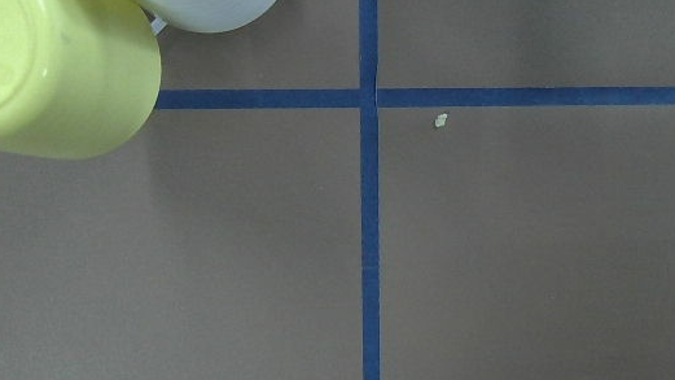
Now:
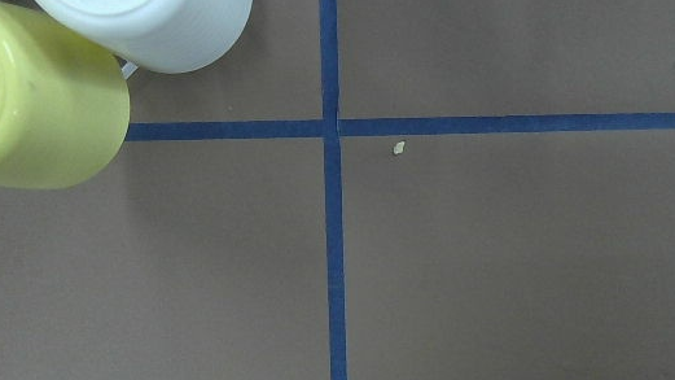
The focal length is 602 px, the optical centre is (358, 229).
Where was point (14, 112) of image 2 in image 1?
[45, 67]
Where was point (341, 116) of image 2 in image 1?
[379, 85]
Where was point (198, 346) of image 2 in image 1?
[224, 329]
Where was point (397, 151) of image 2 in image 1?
[438, 123]
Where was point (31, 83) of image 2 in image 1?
[64, 36]
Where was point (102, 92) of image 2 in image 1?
[135, 51]
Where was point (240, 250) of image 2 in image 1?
[269, 228]
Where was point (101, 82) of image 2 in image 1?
[134, 39]
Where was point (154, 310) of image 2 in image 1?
[178, 291]
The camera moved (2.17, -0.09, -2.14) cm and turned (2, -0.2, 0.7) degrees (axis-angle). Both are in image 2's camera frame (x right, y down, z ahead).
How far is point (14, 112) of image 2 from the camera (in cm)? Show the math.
Match in image 1: (45, 67)
Lens distortion: small
Without the rotation = (45, 67) rotated by (-2, 0.2, -0.7) degrees = (49, 93)
Parallax in x = 49 - 14 = 35 px
Pixels from centre = 49 - 358 = -309 px
Depth = (focal length * move right - pixels from centre * move ahead) / parallax = (602 * 2.17 - (-309) * (-2.14)) / 35 = (1306.34 - 661.26) / 35 = 645.08 / 35 = 18.4 cm
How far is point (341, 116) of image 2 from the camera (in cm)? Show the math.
Match in image 1: (379, 85)
Lens distortion: small
Without the rotation = (379, 85) rotated by (-2, 0.2, -0.7) degrees = (379, 107)
Parallax in x = 379 - 341 = 38 px
Pixels from centre = 379 - 358 = 21 px
Depth = (focal length * move right - pixels from centre * move ahead) / parallax = (602 * 2.17 - 21 * (-2.14)) / 38 = (1306.34 - (-44.94)) / 38 = 1351.28 / 38 = 35.6 cm
